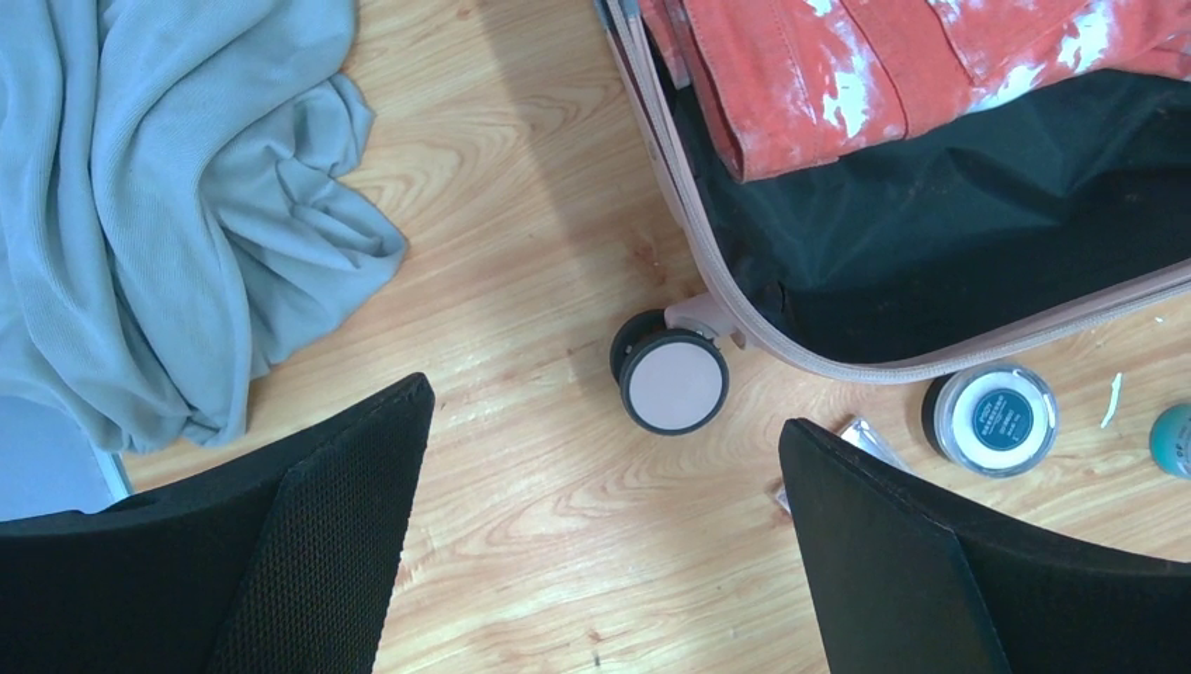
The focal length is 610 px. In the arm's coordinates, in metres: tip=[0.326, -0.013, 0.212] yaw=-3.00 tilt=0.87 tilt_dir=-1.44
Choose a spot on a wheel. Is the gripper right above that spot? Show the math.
Wheel: at (667, 361)
Spot straight below the gripper: (602, 375)
Offset right in the image ≈ 0.032 m
Offset up in the image ≈ 0.010 m
Image right, in the arm's axes = (cos(yaw), sin(yaw)) = (cos(-3.00), sin(-3.00)) = (-0.990, -0.141)
Image up, in the arm's axes = (-sin(yaw), cos(yaw)) = (0.141, -0.990)
Move = offset right * image right + offset up * image up = 0.032 * (-0.990, -0.141) + 0.010 * (0.141, -0.990) = (-0.030, -0.014) m
Goal = tip + move = (0.326, -0.013) + (-0.030, -0.014) = (0.296, -0.027) m
Distance to move = sqrt((-0.030)^2 + (-0.014)^2) = 0.033 m
Lined up (within 0.02 m)? 0.033 >= 0.02, so no
